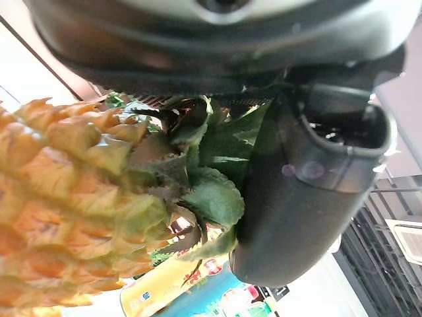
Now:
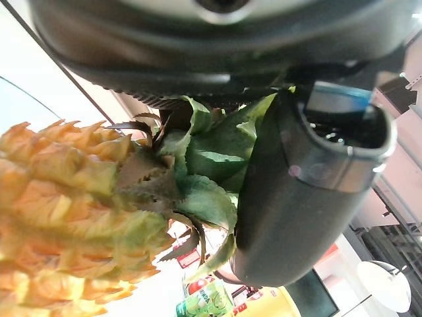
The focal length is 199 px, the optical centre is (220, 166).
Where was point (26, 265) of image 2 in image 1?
moved
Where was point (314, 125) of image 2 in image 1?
on the gripper
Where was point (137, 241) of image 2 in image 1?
moved
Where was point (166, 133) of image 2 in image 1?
on the gripper
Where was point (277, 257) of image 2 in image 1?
on the gripper
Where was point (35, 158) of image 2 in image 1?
moved
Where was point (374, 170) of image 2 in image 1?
on the gripper
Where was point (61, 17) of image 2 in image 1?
on the gripper
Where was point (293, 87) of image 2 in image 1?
on the gripper
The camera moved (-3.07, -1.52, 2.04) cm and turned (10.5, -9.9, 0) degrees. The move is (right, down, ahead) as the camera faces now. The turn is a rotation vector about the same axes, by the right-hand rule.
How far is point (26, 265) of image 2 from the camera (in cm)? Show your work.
In image 1: it moved, so can't triangulate
Depth ~ 6.5 cm
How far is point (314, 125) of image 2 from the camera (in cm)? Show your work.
In image 1: it moves with the camera, so can't triangulate
Depth ~ 5.7 cm
